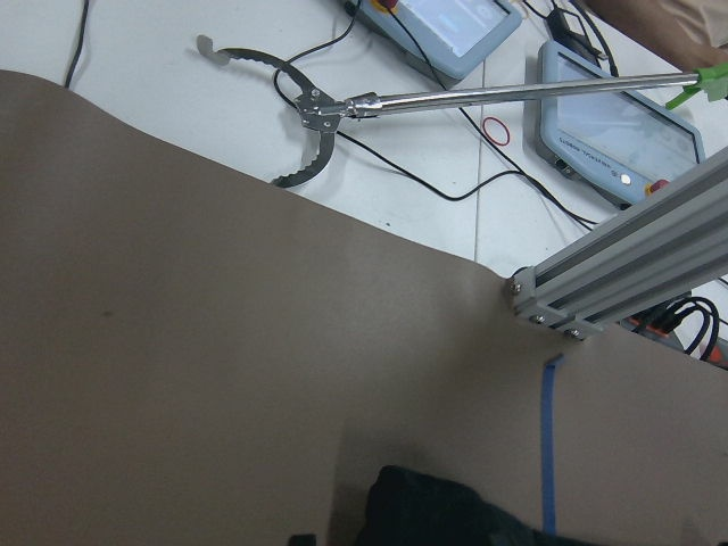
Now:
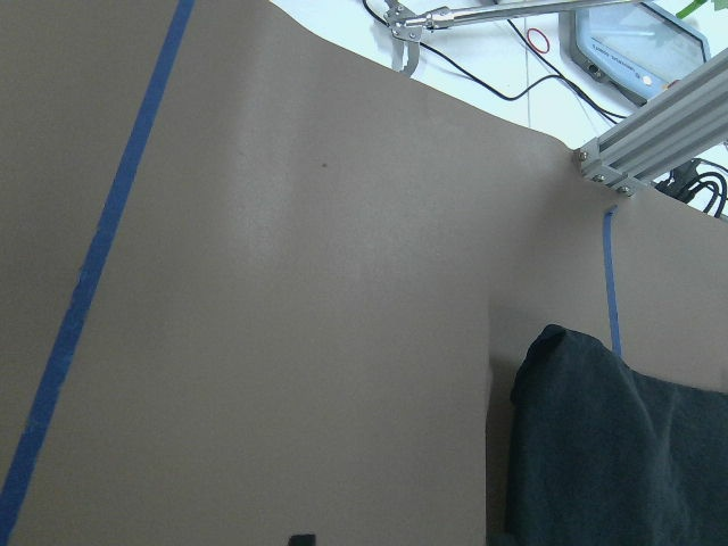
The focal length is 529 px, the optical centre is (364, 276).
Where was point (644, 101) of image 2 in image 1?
[622, 202]
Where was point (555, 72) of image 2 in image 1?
[515, 167]
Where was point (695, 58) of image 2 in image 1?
[686, 153]
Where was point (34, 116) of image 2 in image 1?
out of view
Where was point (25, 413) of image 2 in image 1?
out of view
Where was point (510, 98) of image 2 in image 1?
[454, 198]
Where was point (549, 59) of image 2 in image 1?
[508, 152]
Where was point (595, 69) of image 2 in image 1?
[564, 165]
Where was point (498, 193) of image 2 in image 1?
[387, 345]
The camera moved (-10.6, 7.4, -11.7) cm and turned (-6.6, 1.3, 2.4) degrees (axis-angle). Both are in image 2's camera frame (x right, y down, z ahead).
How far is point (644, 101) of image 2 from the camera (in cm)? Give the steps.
Same point in image 1: (622, 202)
Lens distortion: small
Corrected for the turn = (622, 202) rotated by (6.6, -1.3, -2.4) degrees = (609, 129)
Disparity in x = 609 - 644 = -35 px
Pixels from centre = 609 - 364 = 245 px
Depth = (focal length · move right - pixels from centre · move ahead) / disparity = (529 · (-10.6) - 245 · (-11.7)) / (-35) = (-5607.4 - (-2866.5)) / (-35) = -2740.9 / (-35) = 78.3 cm
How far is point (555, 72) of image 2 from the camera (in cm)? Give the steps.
Same point in image 1: (515, 167)
Lens distortion: small
Corrected for the turn = (515, 167) rotated by (6.6, -1.3, -2.4) degrees = (501, 96)
Disparity in x = 501 - 555 = -54 px
Pixels from centre = 501 - 364 = 137 px
Depth = (focal length · move right - pixels from centre · move ahead) / disparity = (529 · (-10.6) - 137 · (-11.7)) / (-54) = (-5607.4 - (-1602.9)) / (-54) = -4004.5 / (-54) = 74.2 cm
